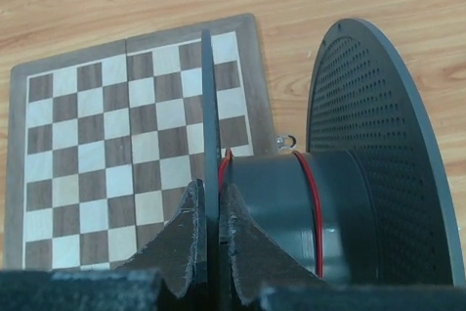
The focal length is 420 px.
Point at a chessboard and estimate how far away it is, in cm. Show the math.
Pixel: (105, 146)
Opposite edges: (6, 176), (272, 122)
Size in pixels = √((272 − 6)² + (176 − 122)²) = 271 px
True size ≈ 28.5 cm
Depth = focal length × true size ÷ size in pixels = 420 × 28.5 ÷ 271 = 44.2 cm
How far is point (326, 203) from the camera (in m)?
0.171
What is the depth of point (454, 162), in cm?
38.8
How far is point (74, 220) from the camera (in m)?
0.417
